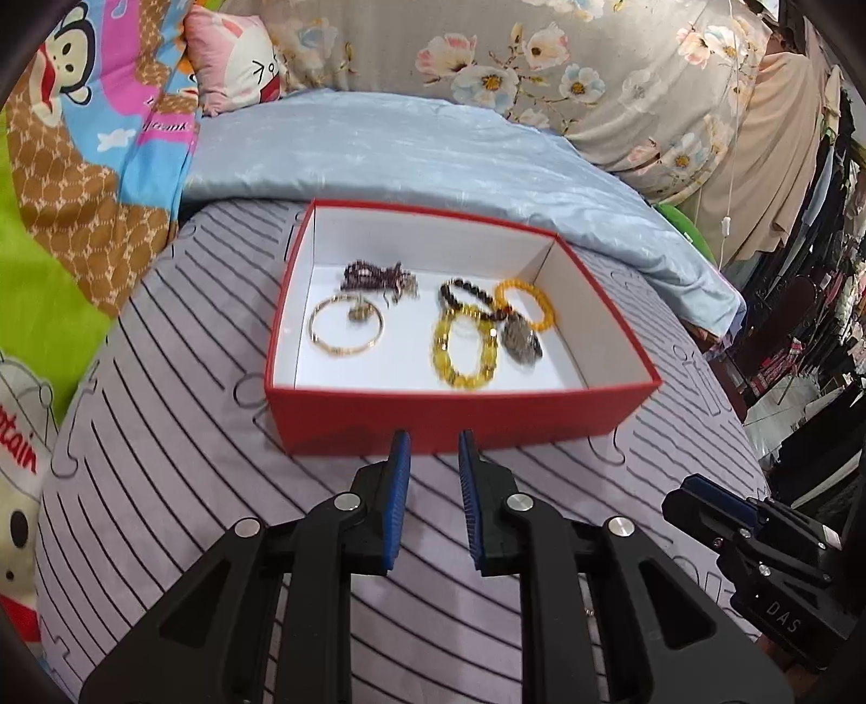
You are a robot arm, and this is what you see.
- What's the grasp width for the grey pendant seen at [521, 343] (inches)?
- 1.1in
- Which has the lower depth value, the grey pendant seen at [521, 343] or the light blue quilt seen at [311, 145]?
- the grey pendant
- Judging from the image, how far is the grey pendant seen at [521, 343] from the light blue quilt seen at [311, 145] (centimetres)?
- 42.7cm
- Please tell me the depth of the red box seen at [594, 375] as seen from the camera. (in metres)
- 0.249m
